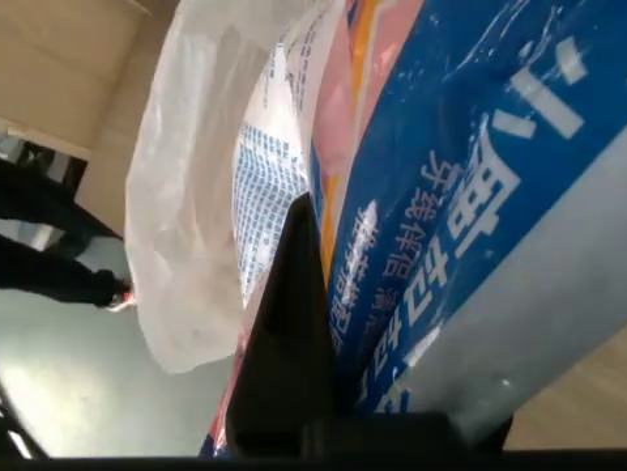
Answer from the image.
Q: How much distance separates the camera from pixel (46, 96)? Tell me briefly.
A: The camera is separated from pixel (46, 96) by 62.9 centimetres.
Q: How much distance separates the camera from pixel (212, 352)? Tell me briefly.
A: The camera is separated from pixel (212, 352) by 34.9 centimetres.
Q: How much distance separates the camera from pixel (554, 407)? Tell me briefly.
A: The camera is separated from pixel (554, 407) by 30.1 centimetres.
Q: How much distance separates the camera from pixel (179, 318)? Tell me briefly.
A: The camera is separated from pixel (179, 318) by 38.9 centimetres.
